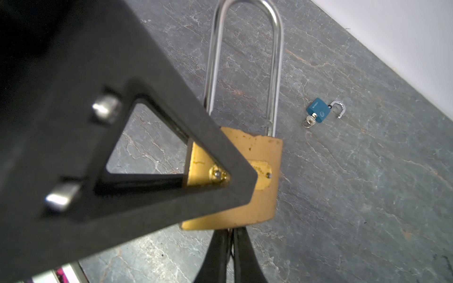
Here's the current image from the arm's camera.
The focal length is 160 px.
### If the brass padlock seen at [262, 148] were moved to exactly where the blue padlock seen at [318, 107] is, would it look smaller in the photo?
Yes

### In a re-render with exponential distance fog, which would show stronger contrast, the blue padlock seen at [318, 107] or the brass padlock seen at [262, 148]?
The brass padlock

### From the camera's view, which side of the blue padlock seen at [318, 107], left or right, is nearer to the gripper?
Left

